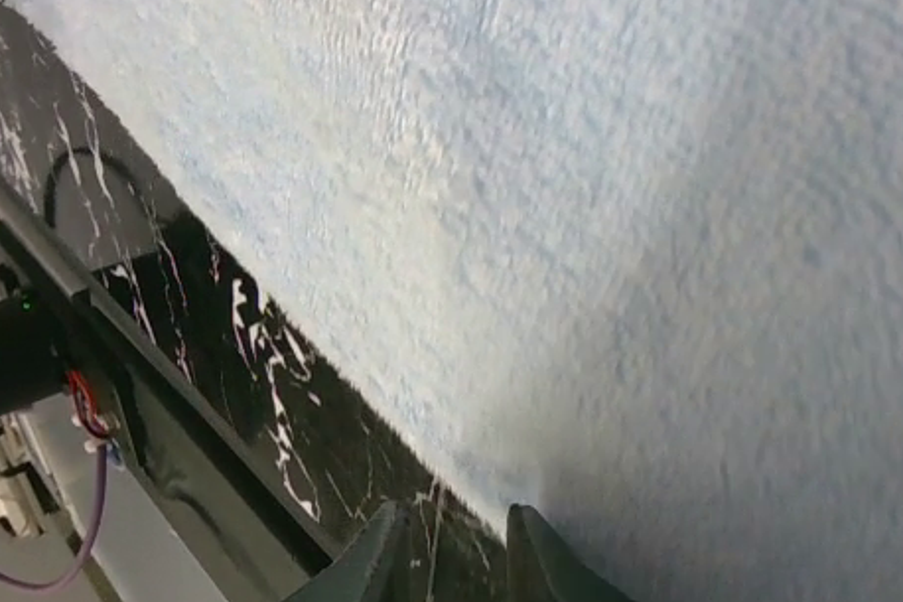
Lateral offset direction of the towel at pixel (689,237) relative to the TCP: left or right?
right
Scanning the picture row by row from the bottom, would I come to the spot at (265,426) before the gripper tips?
no
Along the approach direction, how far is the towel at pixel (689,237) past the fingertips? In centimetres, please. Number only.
1
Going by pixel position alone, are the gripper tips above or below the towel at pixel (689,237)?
below
